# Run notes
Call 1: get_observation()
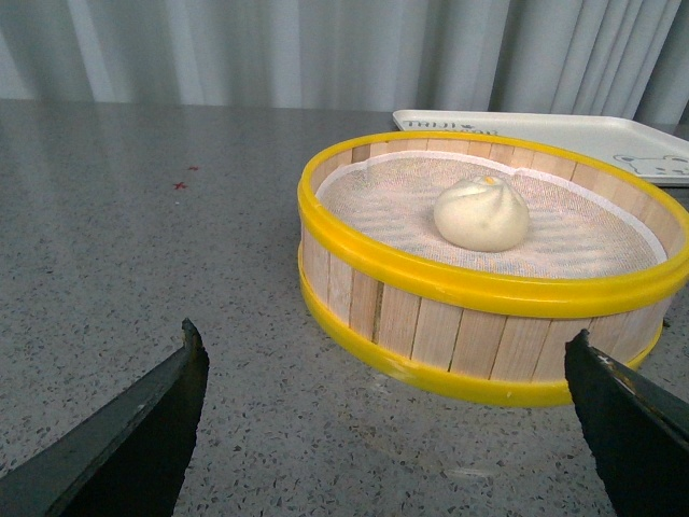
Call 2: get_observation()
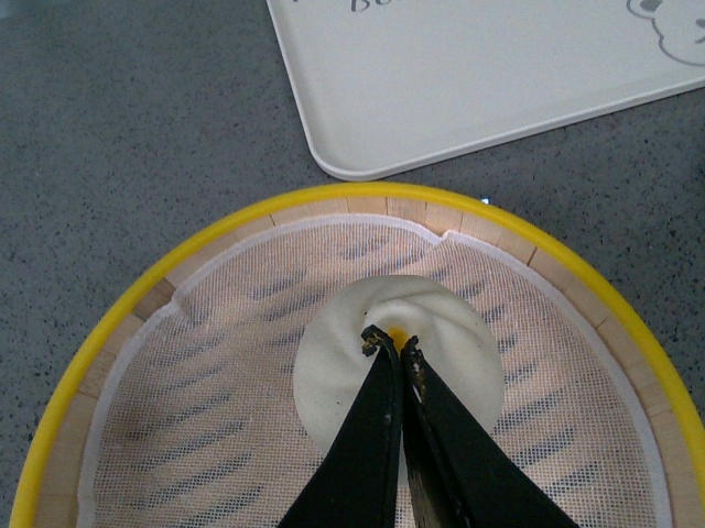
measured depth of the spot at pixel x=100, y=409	0.171 m.
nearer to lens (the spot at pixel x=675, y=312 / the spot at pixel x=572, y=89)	The spot at pixel x=675, y=312.
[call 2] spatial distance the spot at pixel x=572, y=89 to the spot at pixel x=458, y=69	0.076 m.
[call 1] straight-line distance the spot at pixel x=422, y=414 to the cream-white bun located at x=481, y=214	0.121 m.
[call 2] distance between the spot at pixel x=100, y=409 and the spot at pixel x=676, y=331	0.252 m.
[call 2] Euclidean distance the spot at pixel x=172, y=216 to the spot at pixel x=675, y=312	0.278 m.
